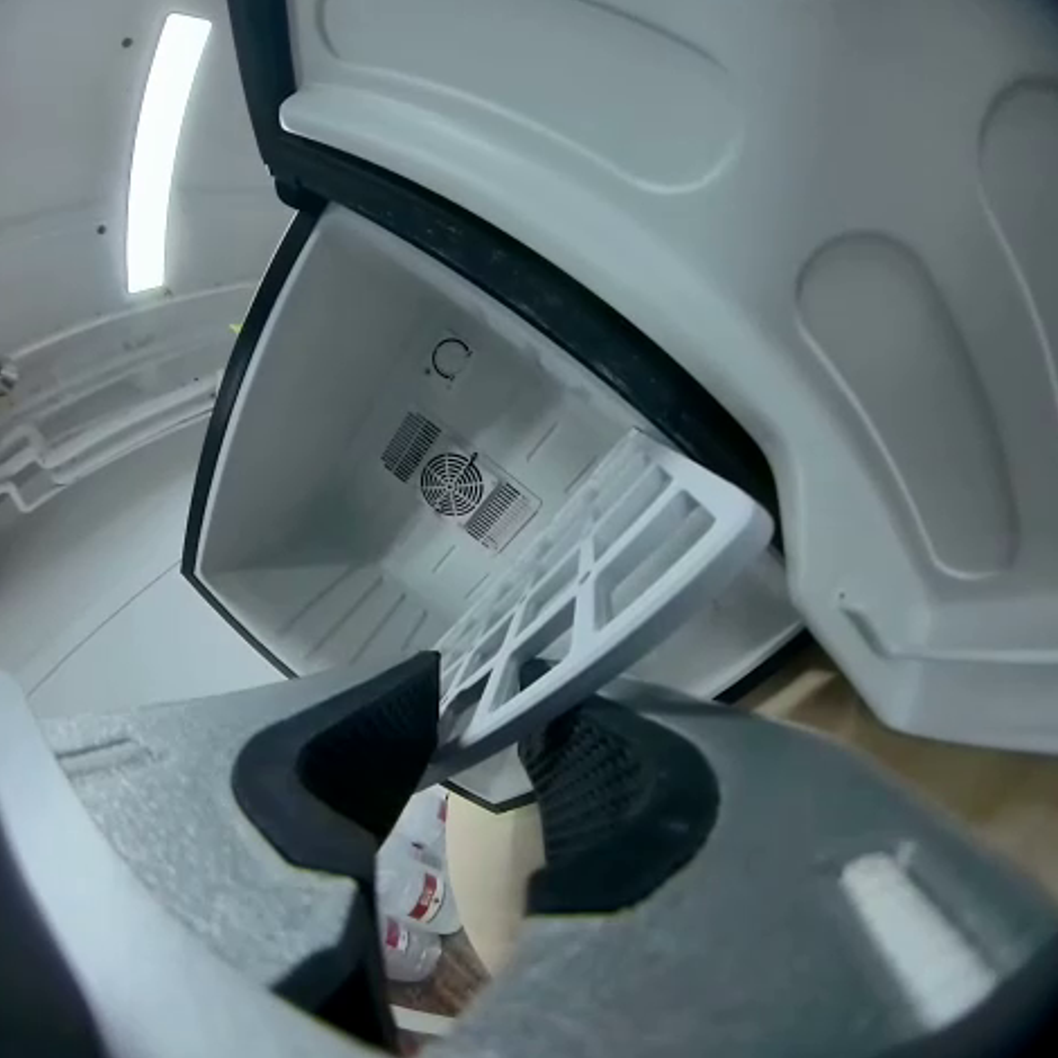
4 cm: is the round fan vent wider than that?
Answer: Yes.
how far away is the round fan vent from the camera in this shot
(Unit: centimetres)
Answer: 42 cm.
